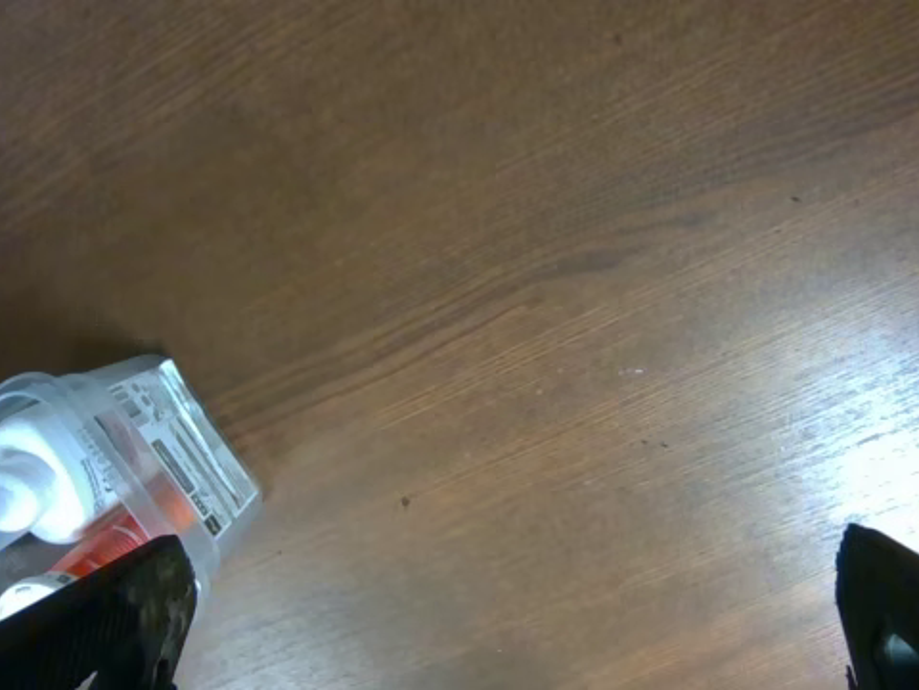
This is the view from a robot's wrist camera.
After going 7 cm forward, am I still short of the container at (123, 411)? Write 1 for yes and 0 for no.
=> 1
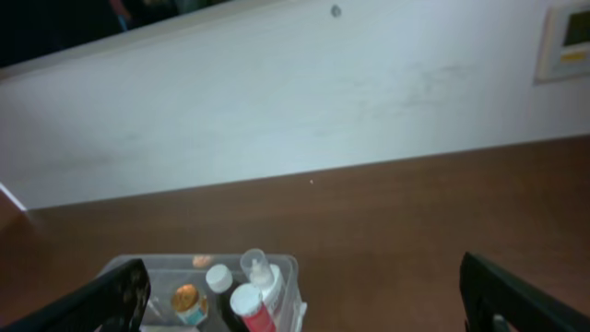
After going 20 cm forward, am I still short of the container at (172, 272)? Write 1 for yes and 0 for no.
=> 1
